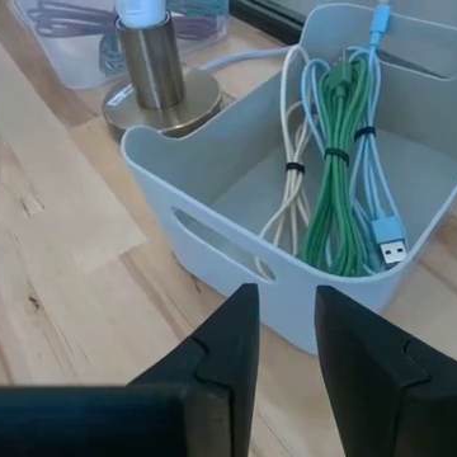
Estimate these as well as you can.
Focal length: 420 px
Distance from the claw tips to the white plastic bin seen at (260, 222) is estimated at 6 inches.
